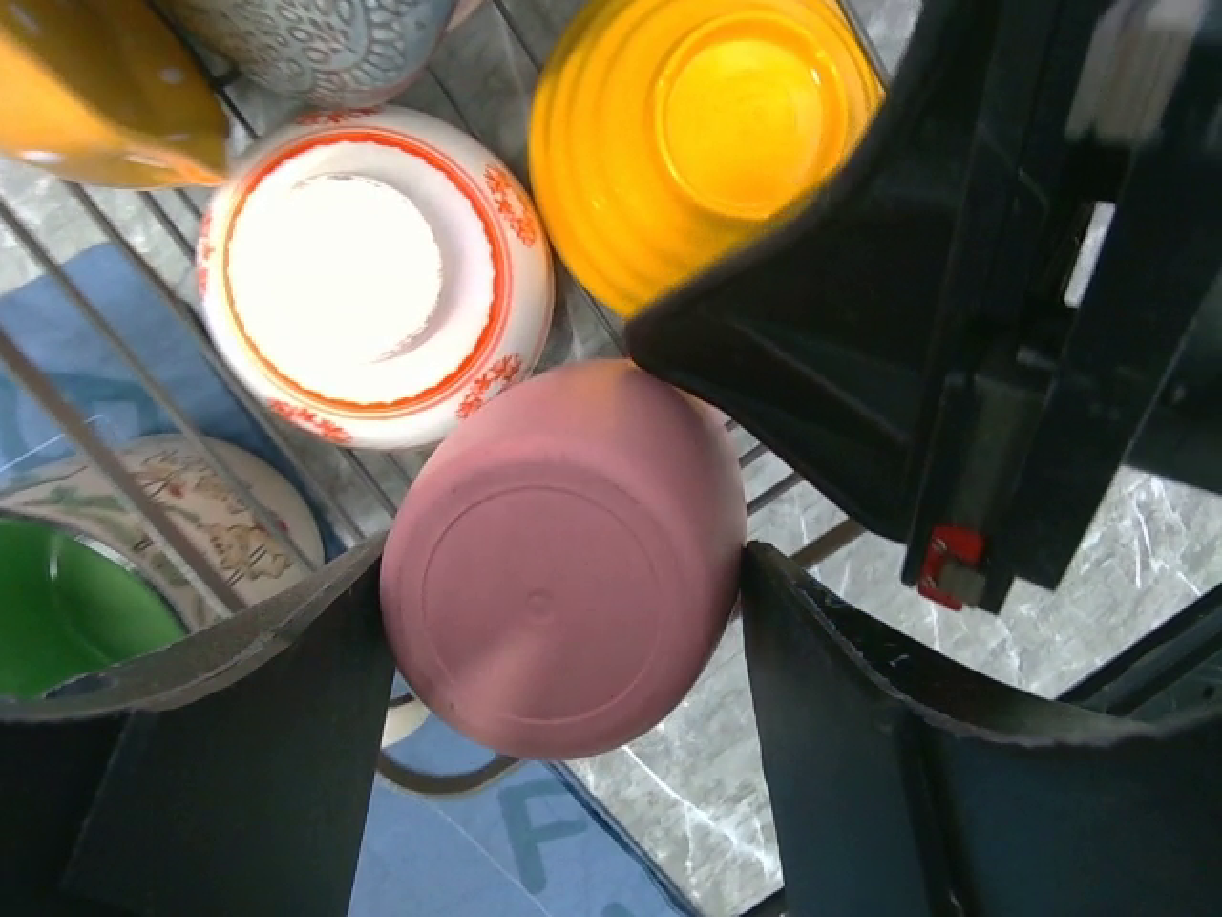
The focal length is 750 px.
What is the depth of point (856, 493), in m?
0.14
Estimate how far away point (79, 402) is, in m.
0.27
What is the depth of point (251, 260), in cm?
19.4
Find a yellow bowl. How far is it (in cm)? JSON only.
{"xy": [690, 115], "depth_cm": 21.0}
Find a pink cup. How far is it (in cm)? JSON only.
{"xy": [566, 543], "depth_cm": 11.2}
